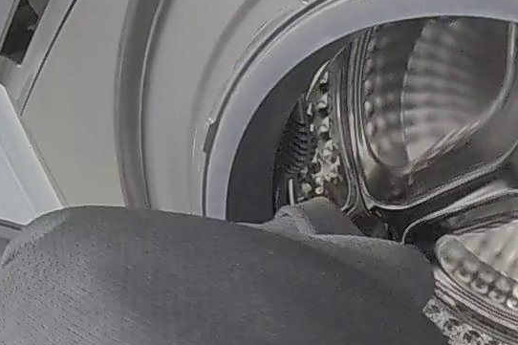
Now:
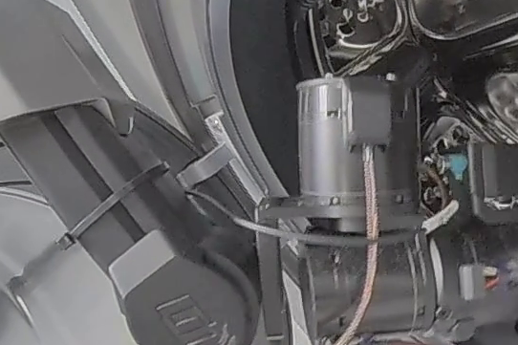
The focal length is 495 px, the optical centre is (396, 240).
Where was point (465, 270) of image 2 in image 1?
moved
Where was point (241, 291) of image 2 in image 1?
moved
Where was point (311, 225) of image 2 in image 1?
moved
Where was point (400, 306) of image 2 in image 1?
moved
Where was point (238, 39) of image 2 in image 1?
[233, 203]
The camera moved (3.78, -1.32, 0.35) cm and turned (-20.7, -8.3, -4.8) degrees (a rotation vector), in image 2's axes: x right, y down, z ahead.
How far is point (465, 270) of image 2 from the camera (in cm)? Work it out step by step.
Match in image 1: it moved, so can't triangulate
Estimated depth ≈ 21.9 cm
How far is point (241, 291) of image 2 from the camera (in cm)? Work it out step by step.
Match in image 1: it moved, so can't triangulate
Estimated depth ≈ 21.5 cm
